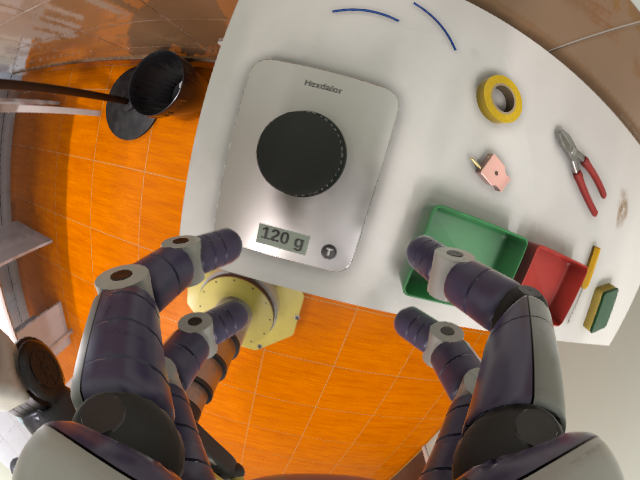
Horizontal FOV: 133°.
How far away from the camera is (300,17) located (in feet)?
0.824

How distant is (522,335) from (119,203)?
5.131ft

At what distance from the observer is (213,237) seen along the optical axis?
6.65 inches

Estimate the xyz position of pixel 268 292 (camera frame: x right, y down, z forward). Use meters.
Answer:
(-0.218, 0.222, 1.135)

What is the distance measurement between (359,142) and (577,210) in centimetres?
38.0

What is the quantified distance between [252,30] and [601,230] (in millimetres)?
640

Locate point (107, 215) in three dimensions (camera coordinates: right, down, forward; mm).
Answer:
(-1147, -132, 1175)

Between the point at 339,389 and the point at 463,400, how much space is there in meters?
1.558

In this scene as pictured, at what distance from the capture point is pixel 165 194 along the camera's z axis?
1.140 m

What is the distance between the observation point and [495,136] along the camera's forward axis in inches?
11.22

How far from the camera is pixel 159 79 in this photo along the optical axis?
867 millimetres

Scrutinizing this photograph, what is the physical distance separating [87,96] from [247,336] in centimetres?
124.0

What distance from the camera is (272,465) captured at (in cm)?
178.6

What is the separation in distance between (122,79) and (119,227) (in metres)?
0.770

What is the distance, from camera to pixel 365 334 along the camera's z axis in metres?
1.328

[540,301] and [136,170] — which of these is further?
[136,170]

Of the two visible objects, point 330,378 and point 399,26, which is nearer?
point 399,26

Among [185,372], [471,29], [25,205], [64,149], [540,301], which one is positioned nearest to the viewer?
[540,301]

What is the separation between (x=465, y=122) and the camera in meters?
0.283

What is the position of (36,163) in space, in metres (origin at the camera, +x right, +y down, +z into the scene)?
(-1.885, -0.509, 1.078)

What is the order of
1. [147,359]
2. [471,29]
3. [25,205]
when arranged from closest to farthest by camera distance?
[147,359] → [471,29] → [25,205]

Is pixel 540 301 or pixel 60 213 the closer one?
pixel 540 301

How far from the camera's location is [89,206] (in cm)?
116.1
